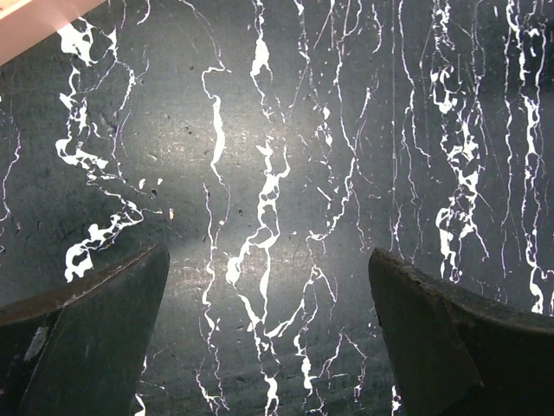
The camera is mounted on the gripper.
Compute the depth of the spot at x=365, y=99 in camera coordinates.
Maybe 11.5in.
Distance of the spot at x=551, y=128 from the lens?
Depth: 15.2in.
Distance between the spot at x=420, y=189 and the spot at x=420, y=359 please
They're about 10.0in apart.
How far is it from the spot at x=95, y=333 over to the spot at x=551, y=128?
It comes to 19.4in.
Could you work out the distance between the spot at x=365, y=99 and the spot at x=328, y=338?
Somewhere around 8.3in.
